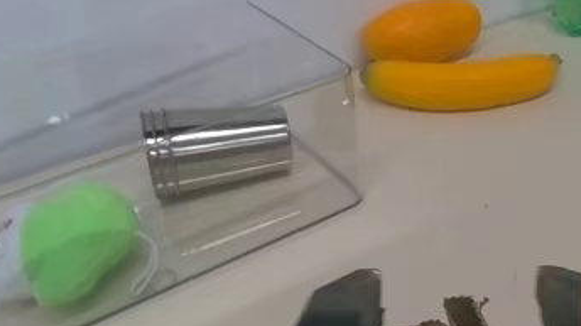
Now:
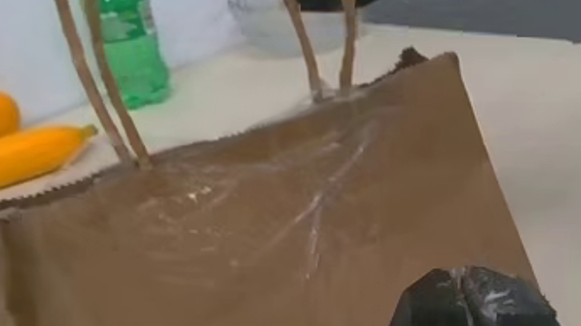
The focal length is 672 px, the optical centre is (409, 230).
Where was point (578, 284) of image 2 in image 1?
out of view
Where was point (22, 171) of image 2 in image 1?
[503, 97]
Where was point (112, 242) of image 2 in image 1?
out of view
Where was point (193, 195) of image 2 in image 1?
out of view
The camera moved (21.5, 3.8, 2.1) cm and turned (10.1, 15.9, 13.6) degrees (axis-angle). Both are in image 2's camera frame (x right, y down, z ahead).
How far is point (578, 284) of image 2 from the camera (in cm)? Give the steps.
Match in image 1: out of view, so can't triangulate
Estimated depth ≈ 34.1 cm
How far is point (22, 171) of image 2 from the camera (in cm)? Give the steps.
Match in image 1: (503, 97)
Lens distortion: small
Corrected for the turn = (503, 97) rotated by (-10.1, -15.9, -13.6) degrees = (297, 221)
Disparity in x = 297 − 22 = 275 px
Pixels from centre = 297 − 409 = -112 px
Depth = (focal length × move right − pixels from centre × move ahead) ÷ disparity = (672 × 21.5 − (-112) × 2.1) ÷ 275 = (14448 − (-235.2)) ÷ 275 = 14683.2 ÷ 275 = 53.4 cm
